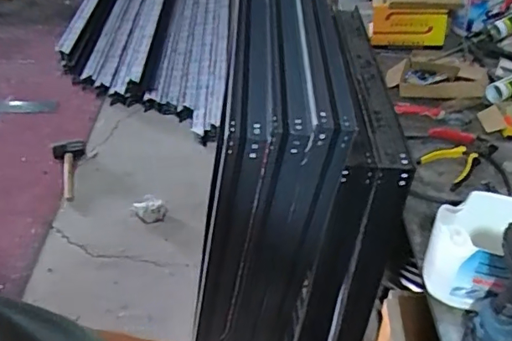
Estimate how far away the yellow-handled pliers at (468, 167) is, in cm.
108.5
